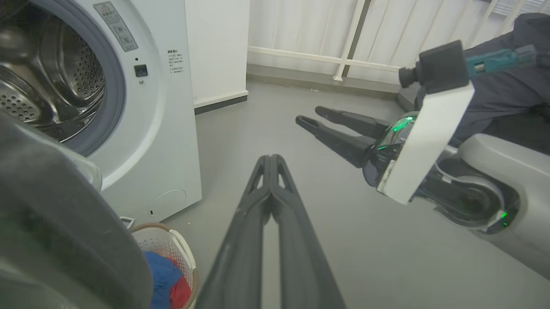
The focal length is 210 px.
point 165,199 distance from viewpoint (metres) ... 0.621
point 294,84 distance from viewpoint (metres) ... 1.714
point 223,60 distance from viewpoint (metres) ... 1.186
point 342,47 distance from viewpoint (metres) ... 1.620
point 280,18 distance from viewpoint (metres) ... 1.605
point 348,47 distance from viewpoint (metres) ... 1.577
